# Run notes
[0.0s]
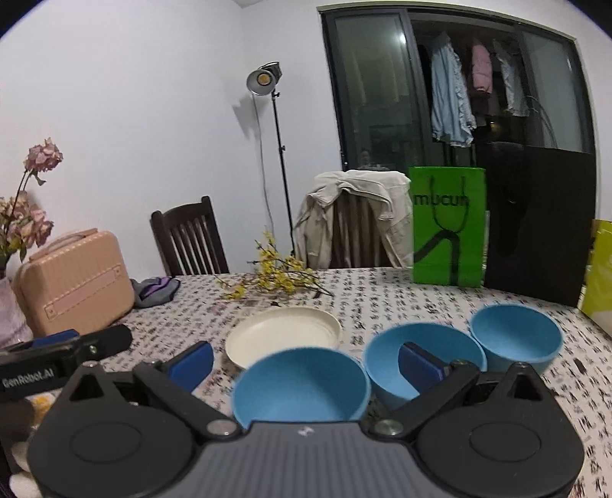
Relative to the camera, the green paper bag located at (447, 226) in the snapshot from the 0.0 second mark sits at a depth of 57.6 cm.
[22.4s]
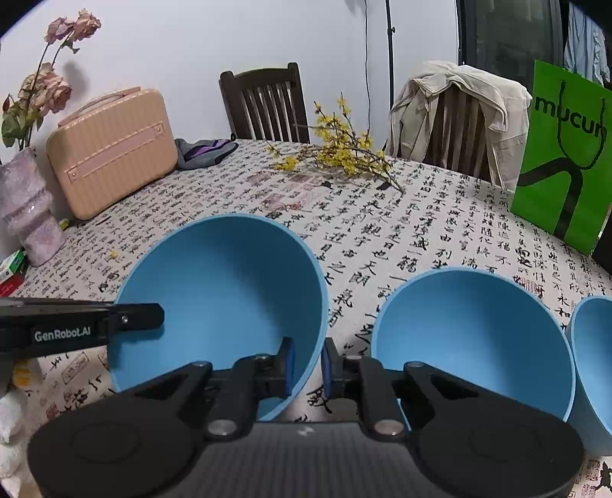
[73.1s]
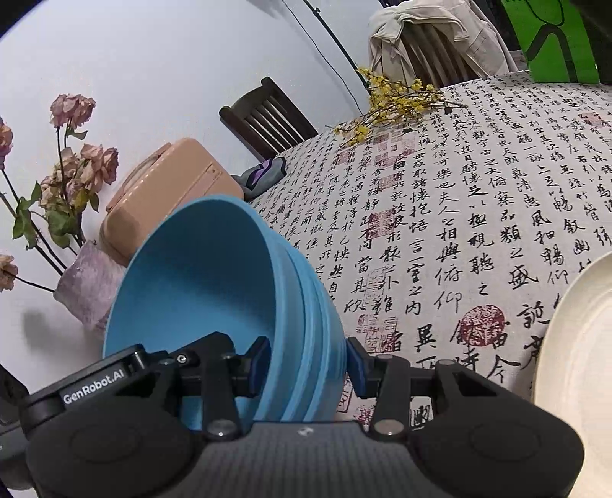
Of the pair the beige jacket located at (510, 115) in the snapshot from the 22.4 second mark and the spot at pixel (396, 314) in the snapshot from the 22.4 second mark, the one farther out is the beige jacket located at (510, 115) in the snapshot from the 22.4 second mark.
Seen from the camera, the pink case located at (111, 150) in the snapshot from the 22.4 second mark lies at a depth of 48.6 cm.
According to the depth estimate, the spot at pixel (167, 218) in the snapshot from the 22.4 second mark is 46.5 cm from the camera.
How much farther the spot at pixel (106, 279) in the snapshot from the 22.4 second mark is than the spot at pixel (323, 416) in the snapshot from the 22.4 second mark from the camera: 15.0 cm.
